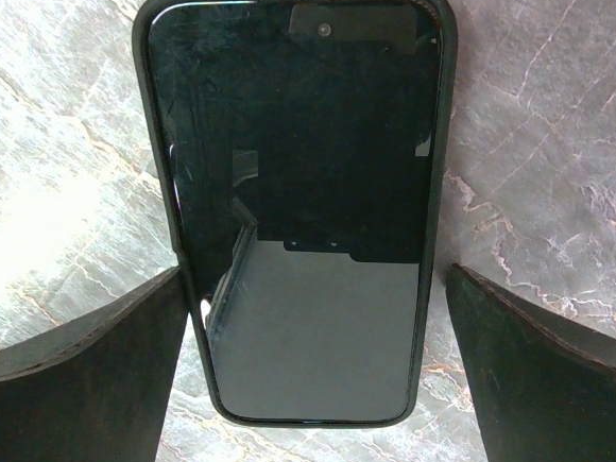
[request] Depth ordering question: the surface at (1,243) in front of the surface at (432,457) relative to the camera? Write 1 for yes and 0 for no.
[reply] 1
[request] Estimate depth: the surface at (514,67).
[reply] 11.5 cm
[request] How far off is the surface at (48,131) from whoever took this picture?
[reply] 13.0 cm
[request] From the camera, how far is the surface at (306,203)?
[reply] 13.1 cm
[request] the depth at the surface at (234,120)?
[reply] 11.9 cm
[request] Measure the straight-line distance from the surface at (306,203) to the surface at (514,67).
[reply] 6.5 cm
